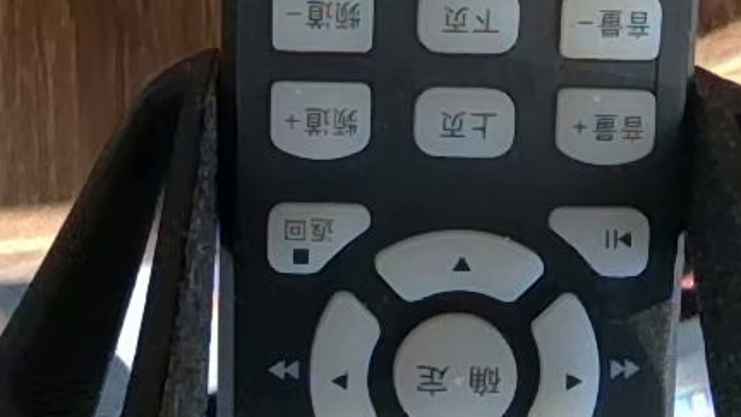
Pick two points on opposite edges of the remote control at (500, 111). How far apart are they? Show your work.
Real size: about 4.5 cm
Opposite edges: (223, 106), (681, 115)
Size in the image = sqrt((681 - 223)^2 + (115 - 106)^2) = 458 px
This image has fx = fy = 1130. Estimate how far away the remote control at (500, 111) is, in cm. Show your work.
Distance = focal length * real size / size in the image = 1130 * 4.5 / 458 = 11.1 cm
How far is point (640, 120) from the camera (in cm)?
11.2
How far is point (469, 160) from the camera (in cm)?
11.2
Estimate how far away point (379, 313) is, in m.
0.112
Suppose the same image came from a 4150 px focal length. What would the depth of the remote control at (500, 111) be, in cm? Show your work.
Distance = focal length * real size / size in the image = 4150 * 4.5 / 458 = 40.8 cm
